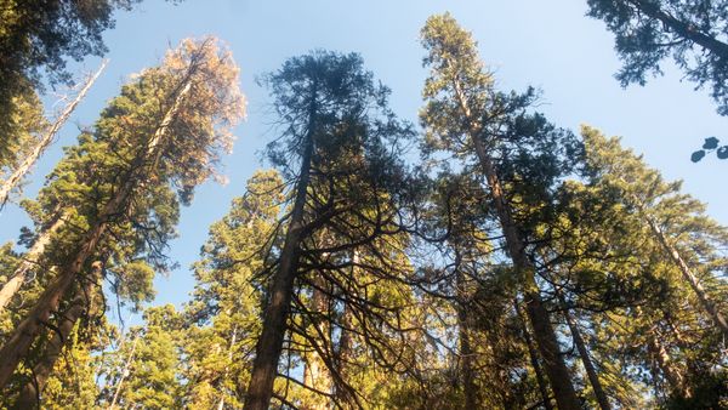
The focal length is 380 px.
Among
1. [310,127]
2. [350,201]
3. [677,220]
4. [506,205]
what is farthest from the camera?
[677,220]

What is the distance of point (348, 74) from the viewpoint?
926cm

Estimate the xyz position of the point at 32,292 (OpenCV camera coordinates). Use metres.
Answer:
(-14.20, 3.76, 16.42)

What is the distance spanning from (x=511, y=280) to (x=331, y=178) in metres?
4.13

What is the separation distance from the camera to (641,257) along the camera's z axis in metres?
16.7

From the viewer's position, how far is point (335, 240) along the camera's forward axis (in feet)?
32.2

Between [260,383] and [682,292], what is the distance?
53.8ft

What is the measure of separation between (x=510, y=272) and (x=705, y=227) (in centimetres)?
2424

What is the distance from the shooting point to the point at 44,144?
16.9 m

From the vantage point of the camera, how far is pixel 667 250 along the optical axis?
19.7 m

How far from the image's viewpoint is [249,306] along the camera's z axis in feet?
47.3

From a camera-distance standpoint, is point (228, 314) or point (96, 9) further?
point (228, 314)

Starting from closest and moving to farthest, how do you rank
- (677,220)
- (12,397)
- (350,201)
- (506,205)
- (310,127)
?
1. (350,201)
2. (310,127)
3. (506,205)
4. (12,397)
5. (677,220)

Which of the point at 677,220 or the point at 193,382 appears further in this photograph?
the point at 677,220

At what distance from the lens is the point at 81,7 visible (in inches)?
393

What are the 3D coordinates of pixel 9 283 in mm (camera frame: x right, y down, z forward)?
(-15458, 3409, 16719)

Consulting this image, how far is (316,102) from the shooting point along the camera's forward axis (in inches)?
364

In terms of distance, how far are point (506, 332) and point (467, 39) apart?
43.4 ft

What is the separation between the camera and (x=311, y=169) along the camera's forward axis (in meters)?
8.28

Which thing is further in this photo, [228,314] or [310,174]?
[228,314]

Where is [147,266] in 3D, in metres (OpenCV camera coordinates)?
(-10.74, 3.04, 19.03)

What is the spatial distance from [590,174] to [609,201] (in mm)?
1342

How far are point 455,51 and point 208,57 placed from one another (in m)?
10.4
